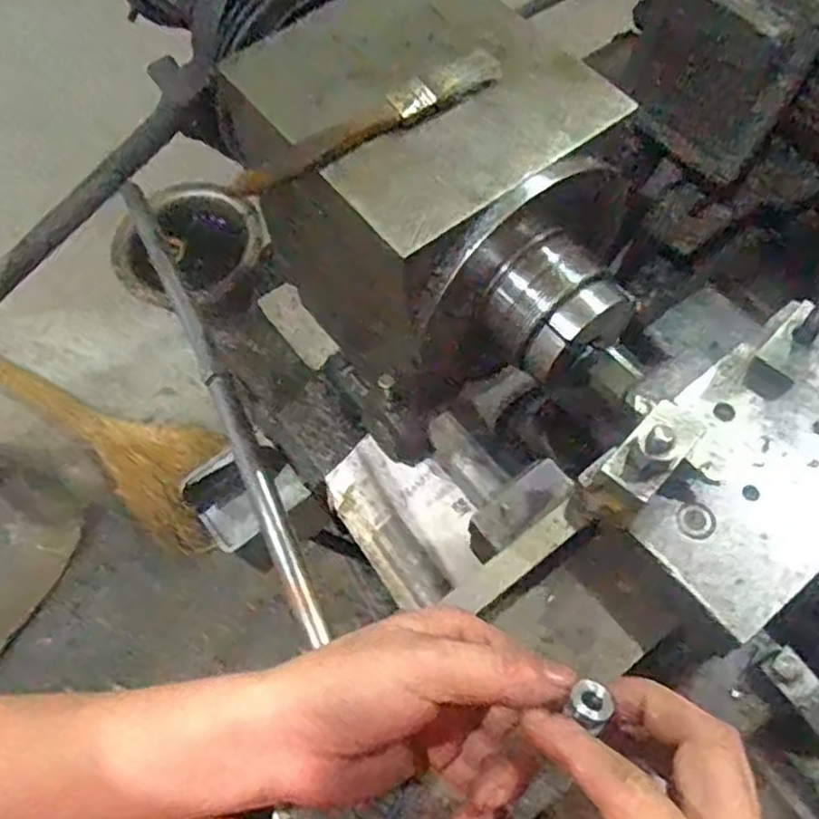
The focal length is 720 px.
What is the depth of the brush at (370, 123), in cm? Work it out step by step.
Edges: (229, 190), (497, 62)
Physical size parallel to the image plane ≈ 15.3 cm
Size in the image = √((497 - 229)² + (190 - 62)²) = 297 px
Distance from the camera = focal length · physical size / size in the image = 720 · 15.3 / 297 = 37.1 cm
